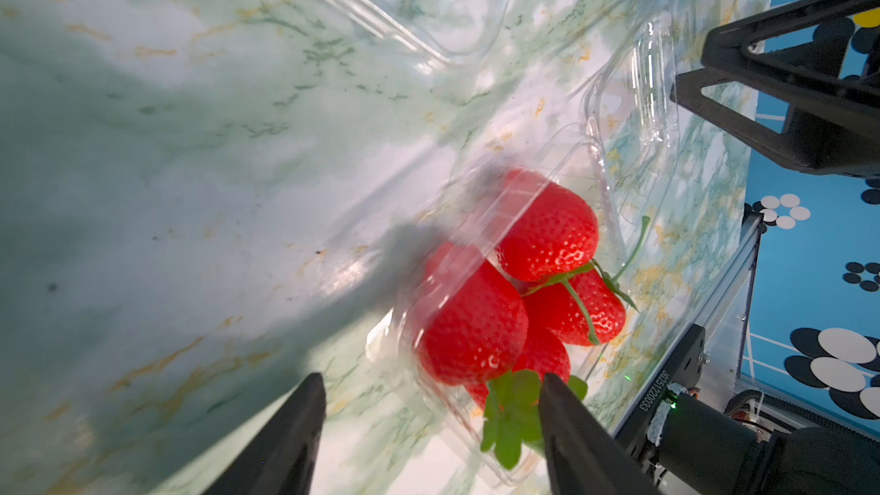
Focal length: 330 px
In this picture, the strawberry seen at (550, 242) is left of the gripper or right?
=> In the photo, the strawberry seen at (550, 242) is found to the right of the gripper.
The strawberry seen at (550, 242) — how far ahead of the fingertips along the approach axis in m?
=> Counting only the direction the gripper points, the strawberry seen at (550, 242) is ahead of the jaw tips by 0.044 m.
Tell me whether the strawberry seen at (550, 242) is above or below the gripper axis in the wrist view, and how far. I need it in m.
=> The TCP, moving up or down in the tool frame to center on the strawberry seen at (550, 242), needs to go 0.019 m up.
